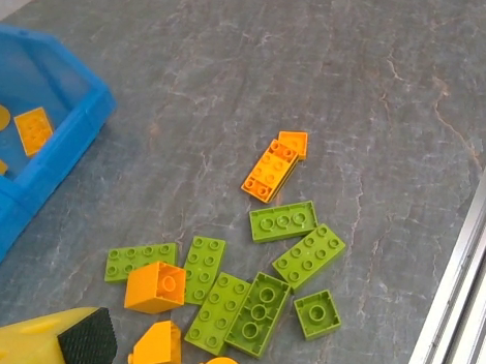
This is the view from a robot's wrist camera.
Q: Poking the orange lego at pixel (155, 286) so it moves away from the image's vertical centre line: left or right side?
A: Right
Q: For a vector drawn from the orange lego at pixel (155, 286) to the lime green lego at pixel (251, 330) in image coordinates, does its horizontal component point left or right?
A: Right
